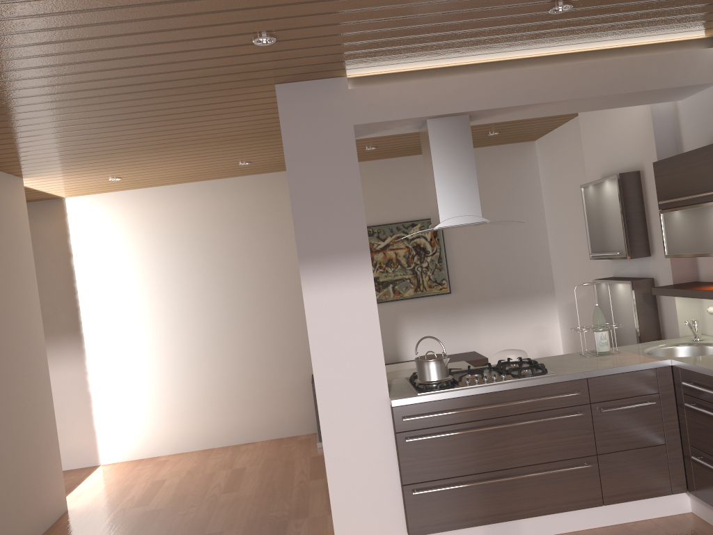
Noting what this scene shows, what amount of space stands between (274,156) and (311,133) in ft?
6.95

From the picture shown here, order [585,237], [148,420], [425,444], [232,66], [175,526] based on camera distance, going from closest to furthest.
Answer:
[232,66] → [425,444] → [175,526] → [585,237] → [148,420]

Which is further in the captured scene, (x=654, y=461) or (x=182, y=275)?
(x=182, y=275)

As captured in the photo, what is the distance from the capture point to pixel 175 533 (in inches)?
166

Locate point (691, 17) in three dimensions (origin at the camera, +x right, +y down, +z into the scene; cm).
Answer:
(173, -129, 318)

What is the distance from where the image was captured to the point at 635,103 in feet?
12.7

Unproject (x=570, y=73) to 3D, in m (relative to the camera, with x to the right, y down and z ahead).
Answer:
(1.21, -1.10, 3.50)

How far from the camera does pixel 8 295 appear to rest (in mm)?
4503

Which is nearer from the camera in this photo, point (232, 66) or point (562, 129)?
point (232, 66)

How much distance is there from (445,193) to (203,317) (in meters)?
3.55

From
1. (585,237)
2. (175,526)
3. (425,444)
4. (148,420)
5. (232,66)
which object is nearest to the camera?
(232,66)

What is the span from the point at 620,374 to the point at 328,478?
1715 mm

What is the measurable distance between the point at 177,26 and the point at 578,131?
13.2ft

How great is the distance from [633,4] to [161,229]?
475 centimetres

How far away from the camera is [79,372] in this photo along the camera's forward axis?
618 cm

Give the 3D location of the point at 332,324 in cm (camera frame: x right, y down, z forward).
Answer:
(-13, 31, 341)

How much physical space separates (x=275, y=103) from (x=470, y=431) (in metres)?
2.23

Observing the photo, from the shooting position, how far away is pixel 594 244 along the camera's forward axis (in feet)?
15.6

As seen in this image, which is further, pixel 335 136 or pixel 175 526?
pixel 175 526

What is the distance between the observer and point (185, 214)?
246 inches

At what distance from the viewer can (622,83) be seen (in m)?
3.52

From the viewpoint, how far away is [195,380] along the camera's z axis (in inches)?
246

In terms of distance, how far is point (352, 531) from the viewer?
3.41 m
